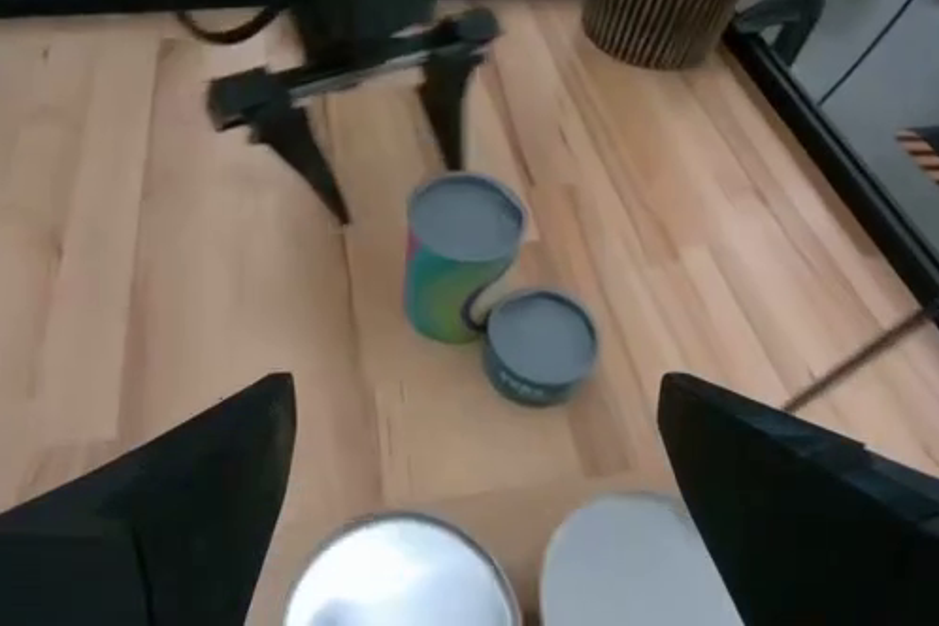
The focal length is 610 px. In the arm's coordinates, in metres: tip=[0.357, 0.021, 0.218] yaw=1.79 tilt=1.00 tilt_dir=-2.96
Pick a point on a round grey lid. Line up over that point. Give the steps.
Round grey lid: pixel (540, 325)
Going straight down, the gripper lands at: (446, 536)
Error right in the image ≈ 0.066 m
Error up in the image ≈ 0.148 m
Image right, in the arm's axes = (cos(yaw), sin(yaw)) = (cos(1.79), sin(1.79)) = (-0.217, 0.976)
Image up, in the arm's axes = (-sin(yaw), cos(yaw)) = (-0.976, -0.217)
Move = error right * image right + error up * image up = 0.066 * (-0.217, 0.976) + 0.148 * (-0.976, -0.217) = (-0.159, 0.032) m
Target = tip + move = (0.357, 0.021) + (-0.159, 0.032) = (0.198, 0.053) m
Length of the move = sqrt((-0.159)^2 + 0.032^2) = 0.162 m
Lined up before moving (within 0.02 m)? 0.162 >= 0.02, so no
